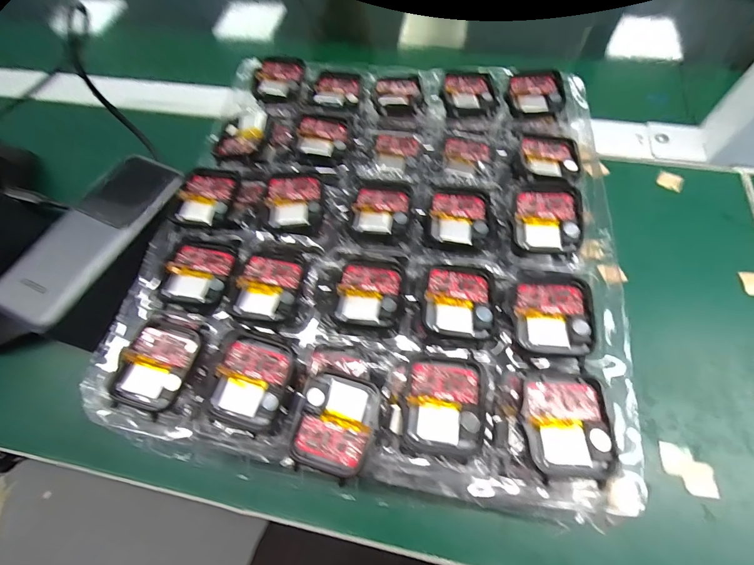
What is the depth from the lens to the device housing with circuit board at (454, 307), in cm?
18.9
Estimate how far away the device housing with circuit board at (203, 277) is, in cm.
20.9
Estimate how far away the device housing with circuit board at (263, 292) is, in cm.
20.0
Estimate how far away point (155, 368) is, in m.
0.182
